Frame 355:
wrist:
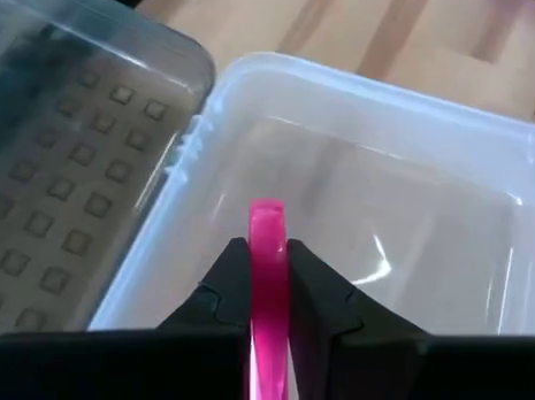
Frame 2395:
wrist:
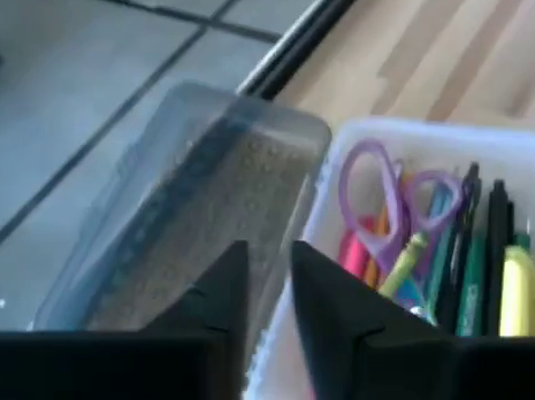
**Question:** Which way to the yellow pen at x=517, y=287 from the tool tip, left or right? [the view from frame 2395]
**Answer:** right

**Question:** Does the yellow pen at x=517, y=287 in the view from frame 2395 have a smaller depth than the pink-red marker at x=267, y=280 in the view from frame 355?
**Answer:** nope

